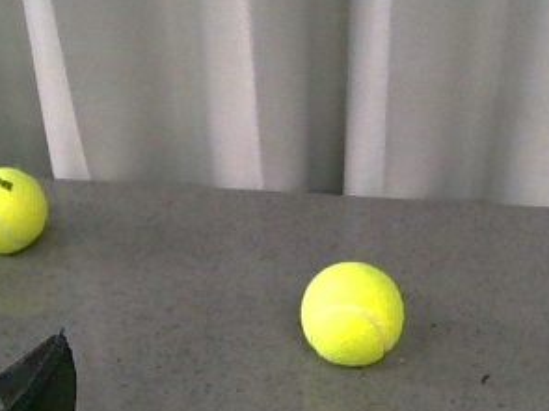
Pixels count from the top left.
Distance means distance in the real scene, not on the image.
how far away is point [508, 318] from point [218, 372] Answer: 213 mm
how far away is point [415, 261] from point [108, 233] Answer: 263 mm
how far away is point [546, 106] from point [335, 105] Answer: 185 mm
